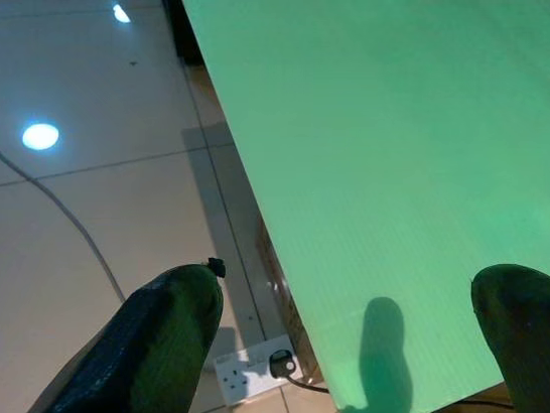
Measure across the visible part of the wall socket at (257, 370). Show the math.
True size: about 7.9 cm
Edge pixels: (250, 347), (264, 391)
Apparent size = sqrt((264 - 250)^2 + (391 - 347)^2) = 46 px
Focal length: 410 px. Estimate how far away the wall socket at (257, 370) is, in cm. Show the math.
Depth = focal length * true size / apparent size = 410 * 7.9 / 46 = 70.4 cm
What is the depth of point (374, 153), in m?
0.226
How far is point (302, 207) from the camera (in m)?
0.201
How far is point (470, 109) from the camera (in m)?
0.257
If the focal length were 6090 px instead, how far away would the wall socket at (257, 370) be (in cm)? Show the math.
Depth = focal length * true size / apparent size = 6090 * 7.9 / 46 = 1045.9 cm
